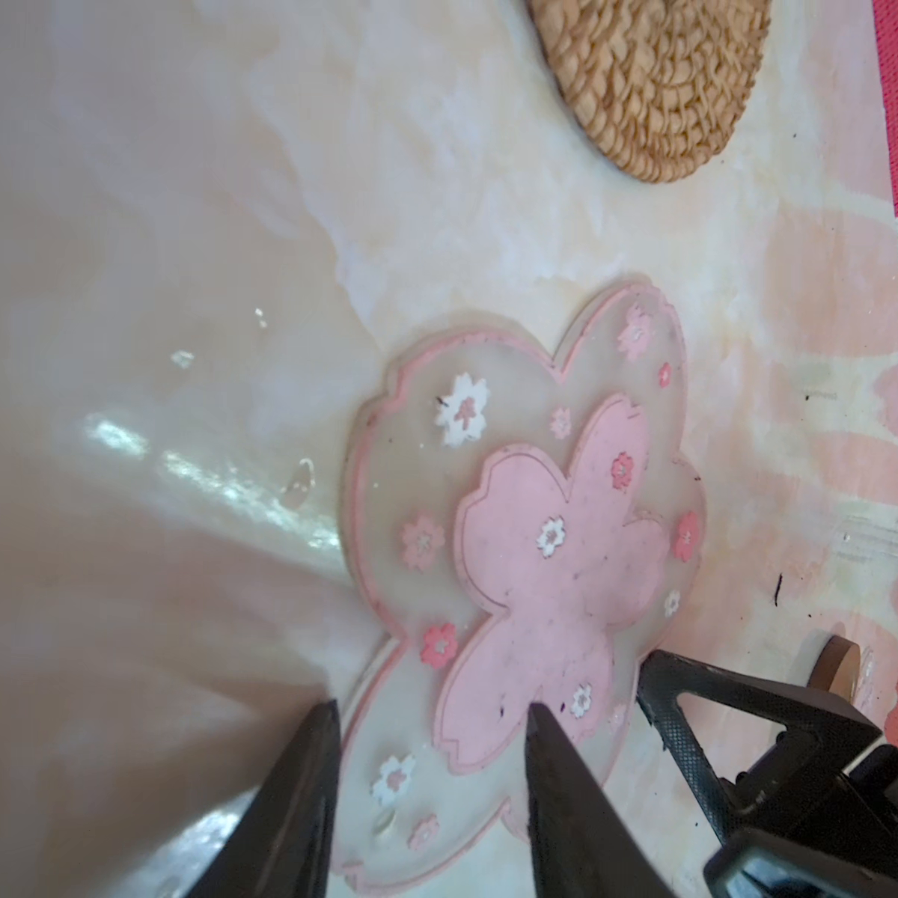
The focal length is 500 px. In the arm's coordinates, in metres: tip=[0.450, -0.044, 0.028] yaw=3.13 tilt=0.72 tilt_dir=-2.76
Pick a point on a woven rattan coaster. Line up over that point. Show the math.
Woven rattan coaster: at (654, 63)
Spot straight below the gripper: (397, 689)
Error right in the picture ≈ 0.073 m
Error up in the picture ≈ 0.126 m
Picture right, in the arm's axes = (cos(yaw), sin(yaw)) = (cos(3.13), sin(3.13)) = (-1.000, 0.012)
Picture up, in the arm's axes = (-sin(yaw), cos(yaw)) = (-0.012, -1.000)
Move = error right × picture right + error up × picture up = 0.073 × (-1.000, 0.012) + 0.126 × (-0.012, -1.000) = (-0.075, -0.125) m
New position = tip + move = (0.450, -0.044) + (-0.075, -0.125) = (0.375, -0.169) m
Distance to move = √((-0.075)² + (-0.125)²) = 0.146 m
Lined up before the move (within 0.02 m)? 0.146 ≥ 0.02, so no
